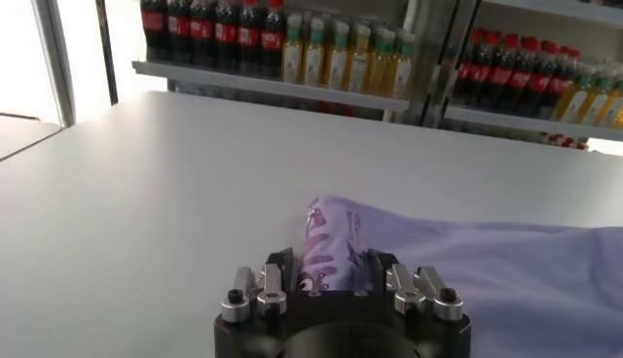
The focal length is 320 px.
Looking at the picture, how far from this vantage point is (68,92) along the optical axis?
161.5 cm

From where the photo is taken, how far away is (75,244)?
0.22 meters

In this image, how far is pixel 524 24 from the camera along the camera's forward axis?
1.27m

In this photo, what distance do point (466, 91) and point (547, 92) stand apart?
277 millimetres

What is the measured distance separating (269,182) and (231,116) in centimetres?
19.3

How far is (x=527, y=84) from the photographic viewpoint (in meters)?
1.06

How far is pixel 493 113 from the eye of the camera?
1076mm

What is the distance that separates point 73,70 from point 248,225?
1.84m

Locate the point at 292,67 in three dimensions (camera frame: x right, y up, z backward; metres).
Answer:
(-0.060, 0.367, -1.010)

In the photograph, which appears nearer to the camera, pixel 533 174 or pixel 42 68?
pixel 533 174

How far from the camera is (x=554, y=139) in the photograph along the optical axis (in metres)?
1.33

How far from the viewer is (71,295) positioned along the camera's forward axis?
0.617 feet

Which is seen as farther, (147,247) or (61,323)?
(147,247)

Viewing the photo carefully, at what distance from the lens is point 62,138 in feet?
1.15

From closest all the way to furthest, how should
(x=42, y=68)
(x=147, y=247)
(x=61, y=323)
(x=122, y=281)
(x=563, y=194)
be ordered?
(x=61, y=323) < (x=122, y=281) < (x=147, y=247) < (x=563, y=194) < (x=42, y=68)

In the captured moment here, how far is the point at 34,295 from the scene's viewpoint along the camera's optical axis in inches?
7.26

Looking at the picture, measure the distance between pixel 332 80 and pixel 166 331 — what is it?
964 millimetres

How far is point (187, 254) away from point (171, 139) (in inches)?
8.08

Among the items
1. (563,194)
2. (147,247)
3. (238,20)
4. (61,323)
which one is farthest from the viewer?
(238,20)

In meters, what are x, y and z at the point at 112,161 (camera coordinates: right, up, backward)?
(-0.203, 0.023, -0.324)

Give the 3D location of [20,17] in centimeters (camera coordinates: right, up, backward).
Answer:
(-134.5, 76.9, -148.0)

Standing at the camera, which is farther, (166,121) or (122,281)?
(166,121)

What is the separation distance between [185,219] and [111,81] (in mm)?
889
